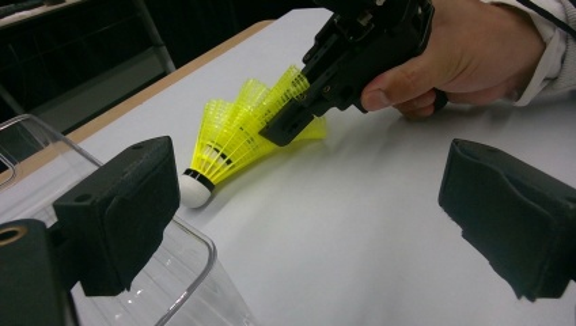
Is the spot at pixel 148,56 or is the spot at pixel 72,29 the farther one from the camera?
the spot at pixel 148,56

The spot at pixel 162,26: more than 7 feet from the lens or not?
no

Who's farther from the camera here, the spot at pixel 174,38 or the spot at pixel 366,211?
the spot at pixel 174,38

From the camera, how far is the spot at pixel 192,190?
0.7 feet

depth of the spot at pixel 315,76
0.8 feet

